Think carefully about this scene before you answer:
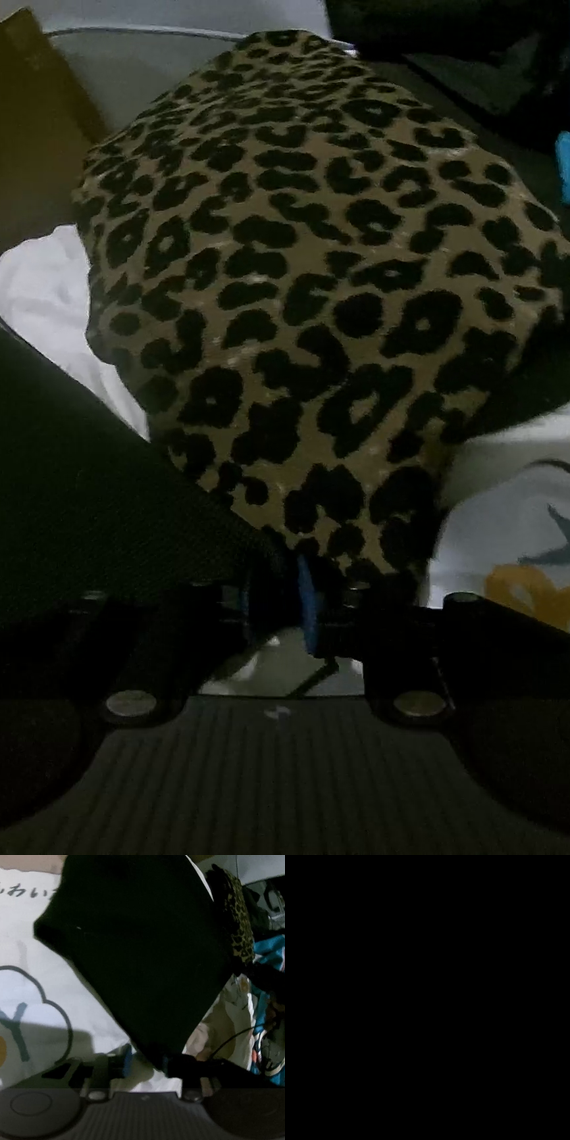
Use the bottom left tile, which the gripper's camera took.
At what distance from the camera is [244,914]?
1.028ft

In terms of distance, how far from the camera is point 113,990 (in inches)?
5.88

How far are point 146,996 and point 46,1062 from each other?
0.12m

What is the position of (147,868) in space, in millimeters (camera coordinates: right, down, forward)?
(6, -200, 191)

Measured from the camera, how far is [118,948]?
0.15 m

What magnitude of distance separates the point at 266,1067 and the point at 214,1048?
0.32m

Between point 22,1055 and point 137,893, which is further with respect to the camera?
point 137,893

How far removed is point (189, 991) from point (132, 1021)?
0.10 m

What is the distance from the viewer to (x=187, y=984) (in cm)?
21.2

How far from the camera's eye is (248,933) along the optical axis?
0.34 metres

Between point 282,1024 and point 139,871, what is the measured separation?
1.265 feet

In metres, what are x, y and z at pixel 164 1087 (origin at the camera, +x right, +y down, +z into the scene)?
(0.027, 0.112, 0.178)

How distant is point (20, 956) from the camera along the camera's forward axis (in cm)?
10.1

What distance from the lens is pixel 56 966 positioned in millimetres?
121

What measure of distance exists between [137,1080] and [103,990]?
0.328 ft

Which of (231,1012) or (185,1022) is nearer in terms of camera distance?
(185,1022)

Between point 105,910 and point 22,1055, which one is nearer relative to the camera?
point 22,1055

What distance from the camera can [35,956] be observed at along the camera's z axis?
0.11 metres

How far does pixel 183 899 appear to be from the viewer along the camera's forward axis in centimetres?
23.6

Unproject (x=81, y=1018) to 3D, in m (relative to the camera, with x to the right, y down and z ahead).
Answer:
(-0.053, 0.018, 0.130)

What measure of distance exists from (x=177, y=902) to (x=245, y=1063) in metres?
0.45

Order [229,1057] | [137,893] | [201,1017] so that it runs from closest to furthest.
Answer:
1. [137,893]
2. [201,1017]
3. [229,1057]

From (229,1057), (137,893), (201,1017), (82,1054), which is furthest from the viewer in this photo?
(229,1057)
